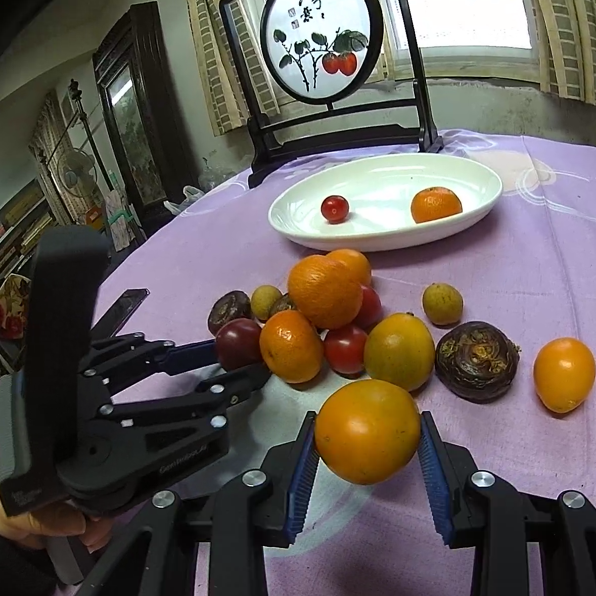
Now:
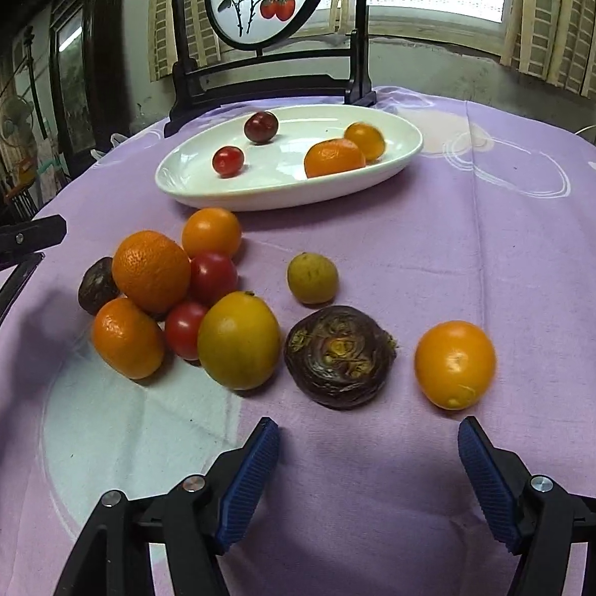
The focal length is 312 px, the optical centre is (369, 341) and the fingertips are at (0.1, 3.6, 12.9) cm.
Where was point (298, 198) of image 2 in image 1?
[411, 240]
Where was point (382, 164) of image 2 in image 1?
[477, 208]
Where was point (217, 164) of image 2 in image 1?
[327, 211]
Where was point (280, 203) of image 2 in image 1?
[395, 245]
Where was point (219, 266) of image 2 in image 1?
[368, 294]
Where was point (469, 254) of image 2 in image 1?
[557, 278]
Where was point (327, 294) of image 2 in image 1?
[456, 316]
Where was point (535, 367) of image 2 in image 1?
out of view
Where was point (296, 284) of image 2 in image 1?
[432, 308]
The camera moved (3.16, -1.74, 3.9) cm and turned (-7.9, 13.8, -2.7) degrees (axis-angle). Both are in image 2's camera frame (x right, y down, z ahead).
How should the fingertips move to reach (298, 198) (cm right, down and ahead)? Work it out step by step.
Match in image 1: (411, 240)
Lens distortion: too large to triangulate
Estimated depth ≈ 18.5 cm
Right of the camera ≈ -4.6 cm
Down from the camera ≈ -9.3 cm
Offset = (right, down, depth) − fingertips = (-4.6, -9.3, 18.5) − (0.1, 3.6, 12.9) = (-4.7, -12.9, 5.6) cm
Would the fingertips close on that exact spot? no
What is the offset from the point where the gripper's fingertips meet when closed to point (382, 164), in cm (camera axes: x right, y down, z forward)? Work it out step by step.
Match in image 1: (477, 208)
Lens distortion: too large to triangulate
Estimated depth ≈ 19.0 cm
Right of the camera ≈ 0.9 cm
Down from the camera ≈ -12.2 cm
Offset = (right, down, depth) − fingertips = (0.9, -12.2, 19.0) − (0.1, 3.6, 12.9) = (0.8, -15.8, 6.1) cm
Would the fingertips close on that exact spot? no
